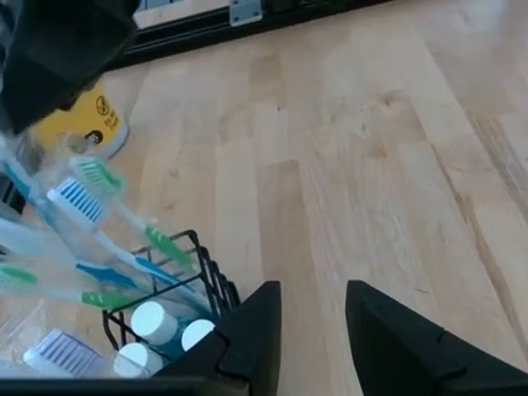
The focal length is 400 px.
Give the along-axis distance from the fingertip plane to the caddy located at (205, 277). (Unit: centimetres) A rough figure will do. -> About 14cm.
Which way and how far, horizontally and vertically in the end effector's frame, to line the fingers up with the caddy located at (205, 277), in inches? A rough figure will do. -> 2in left, 3in down.
